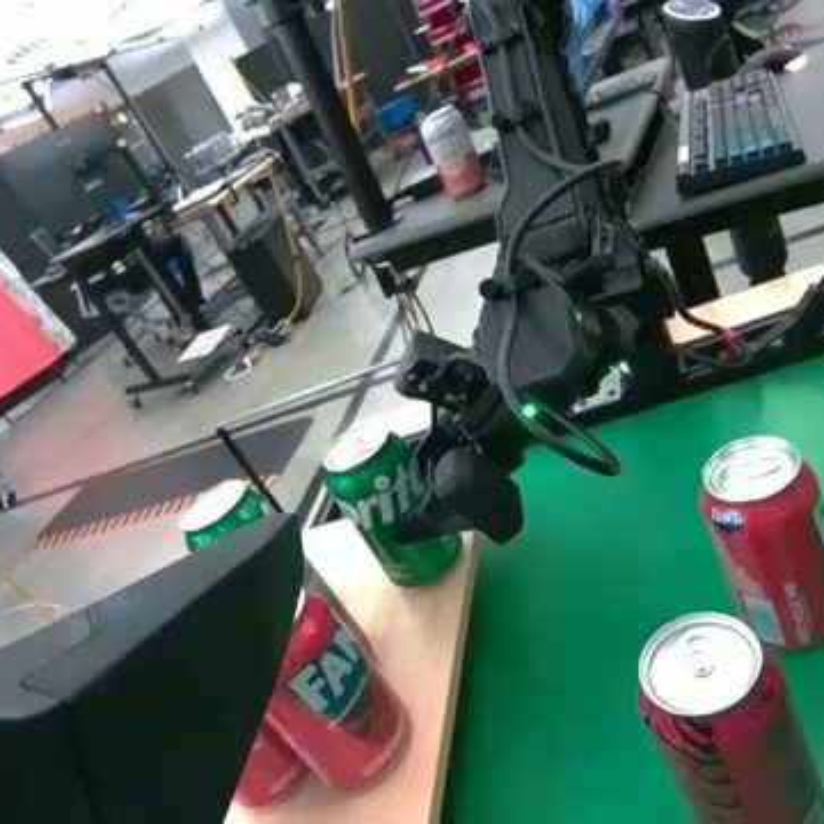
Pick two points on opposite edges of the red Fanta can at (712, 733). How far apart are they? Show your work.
Real size ~ 5.7 cm
Endpoints: (662, 752), (789, 707)
Size in the image = sqrt((789 - 662)**2 + (752 - 707)**2) = 135 px
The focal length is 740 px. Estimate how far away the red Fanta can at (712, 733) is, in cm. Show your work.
Depth = focal length * real size / size in the image = 740 * 5.7 / 135 = 31.2 cm
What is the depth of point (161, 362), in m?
4.584
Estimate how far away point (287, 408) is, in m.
3.446
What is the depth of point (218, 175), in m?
4.847
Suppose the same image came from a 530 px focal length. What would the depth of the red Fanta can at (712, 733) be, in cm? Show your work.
Depth = focal length * real size / size in the image = 530 * 5.7 / 135 = 22.4 cm
